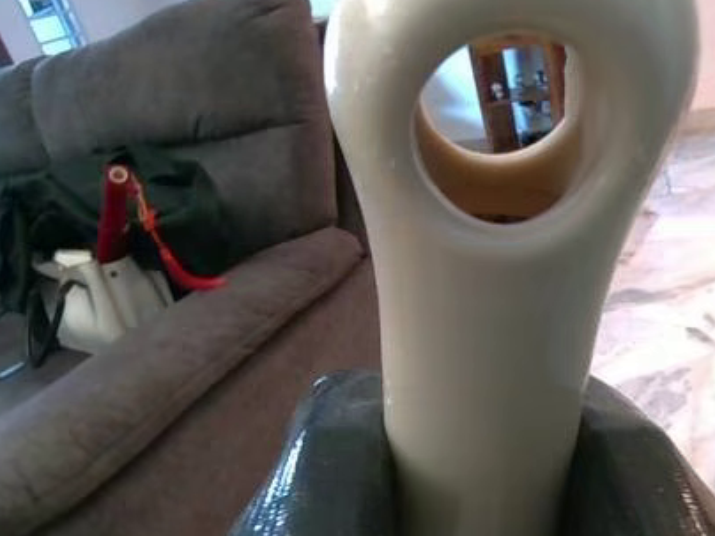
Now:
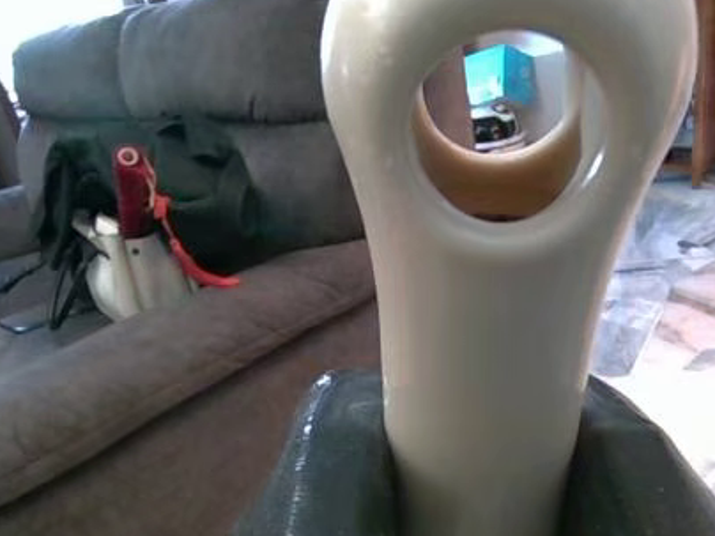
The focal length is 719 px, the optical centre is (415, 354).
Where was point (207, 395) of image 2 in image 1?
[227, 382]
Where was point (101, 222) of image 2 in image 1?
[65, 256]
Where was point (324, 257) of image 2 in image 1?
[296, 248]
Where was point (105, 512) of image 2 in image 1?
[156, 504]
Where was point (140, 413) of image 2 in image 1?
[173, 406]
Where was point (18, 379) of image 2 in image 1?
[47, 398]
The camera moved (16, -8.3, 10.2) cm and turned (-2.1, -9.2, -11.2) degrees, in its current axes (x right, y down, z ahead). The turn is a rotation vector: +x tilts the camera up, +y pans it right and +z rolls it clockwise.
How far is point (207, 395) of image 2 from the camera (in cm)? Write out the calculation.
Match in image 1: (227, 382)
Lens distortion: small
Without the rotation = (227, 382) rotated by (2.1, 9.2, 11.2) degrees = (346, 330)
Disparity in x = 346 - 207 = 139 px
Pixels from centre = 346 - 415 = -69 px
Depth = (focal length · move right - pixels from centre · move ahead) / disparity = (719 · 16 - (-69) · 10.2) / 139 = (11504 - (-703.8)) / 139 = 12207.8 / 139 = 87.8 cm
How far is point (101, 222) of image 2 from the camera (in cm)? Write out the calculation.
Match in image 1: (65, 256)
Lens distortion: small
Without the rotation = (65, 256) rotated by (2.1, 9.2, 11.2) degrees = (222, 184)
Disparity in x = 222 - 101 = 121 px
Pixels from centre = 222 - 415 = -193 px
Depth = (focal length · move right - pixels from centre · move ahead) / disparity = (719 · 16 - (-193) · 10.2) / 121 = (11504 - (-1968.6)) / 121 = 13472.6 / 121 = 111.3 cm
